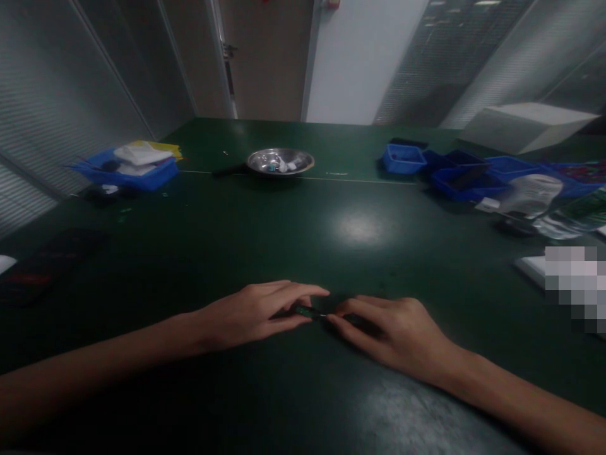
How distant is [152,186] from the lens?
18.20 inches

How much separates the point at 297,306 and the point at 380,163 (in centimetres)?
63.6

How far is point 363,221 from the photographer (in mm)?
499

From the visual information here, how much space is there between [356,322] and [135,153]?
0.665 meters

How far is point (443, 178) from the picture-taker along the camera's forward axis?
1.789 ft

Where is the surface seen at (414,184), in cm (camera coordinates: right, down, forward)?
(32.2, -17.0, 60.2)

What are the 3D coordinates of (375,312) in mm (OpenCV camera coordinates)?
(79, 124, 233)

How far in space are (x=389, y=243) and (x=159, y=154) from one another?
635 mm

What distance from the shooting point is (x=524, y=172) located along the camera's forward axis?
23.38 inches

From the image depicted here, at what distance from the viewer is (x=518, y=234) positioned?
45.8 cm

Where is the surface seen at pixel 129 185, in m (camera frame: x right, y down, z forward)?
(-0.436, -0.139, 0.444)

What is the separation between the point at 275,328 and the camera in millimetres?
243

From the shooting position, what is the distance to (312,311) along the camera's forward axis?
0.903 feet

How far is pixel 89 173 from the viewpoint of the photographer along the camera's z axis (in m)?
0.424

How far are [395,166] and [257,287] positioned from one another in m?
0.599

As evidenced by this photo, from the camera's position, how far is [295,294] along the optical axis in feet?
0.758

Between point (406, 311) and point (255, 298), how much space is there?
16.6 cm

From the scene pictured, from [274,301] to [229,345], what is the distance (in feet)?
0.253
